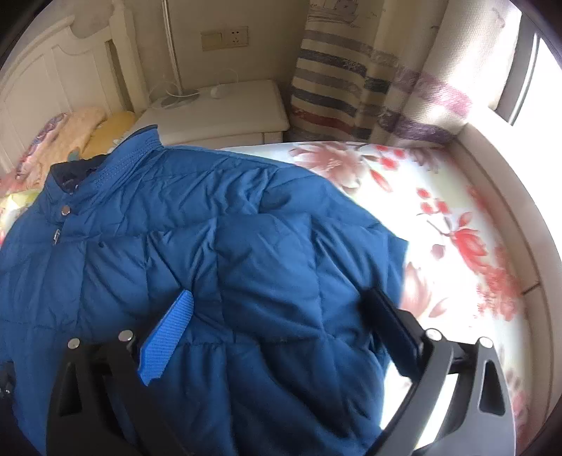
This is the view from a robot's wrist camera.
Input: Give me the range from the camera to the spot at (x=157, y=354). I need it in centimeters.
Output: 7 centimeters
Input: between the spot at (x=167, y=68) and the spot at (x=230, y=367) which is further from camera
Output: the spot at (x=167, y=68)
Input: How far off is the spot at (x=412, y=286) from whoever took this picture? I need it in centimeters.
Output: 13 centimeters
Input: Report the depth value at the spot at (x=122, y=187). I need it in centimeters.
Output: 15 centimeters
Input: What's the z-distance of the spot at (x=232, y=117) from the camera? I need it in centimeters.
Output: 52 centimeters
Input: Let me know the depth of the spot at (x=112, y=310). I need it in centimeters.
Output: 9 centimeters
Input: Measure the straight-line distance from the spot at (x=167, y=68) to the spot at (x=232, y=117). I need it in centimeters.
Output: 45 centimeters
